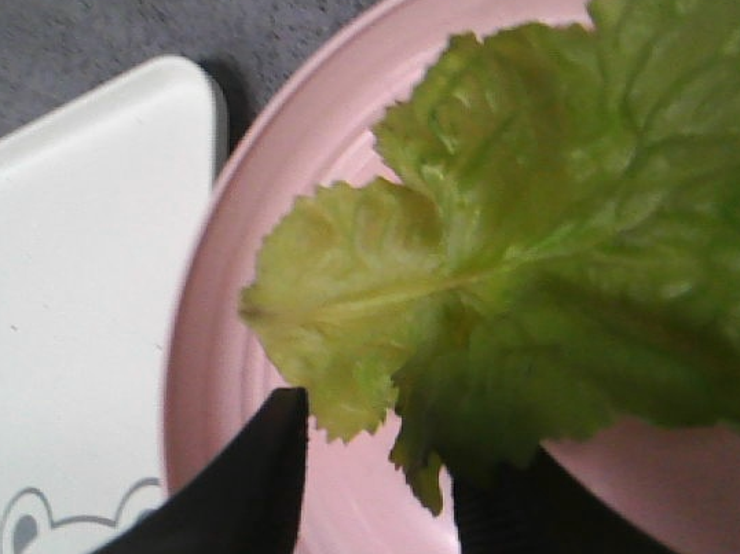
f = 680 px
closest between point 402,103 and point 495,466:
Point 495,466
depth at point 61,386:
27 cm
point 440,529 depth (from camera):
16 cm
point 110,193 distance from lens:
27 cm
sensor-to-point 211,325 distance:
20 cm
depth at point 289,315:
14 cm
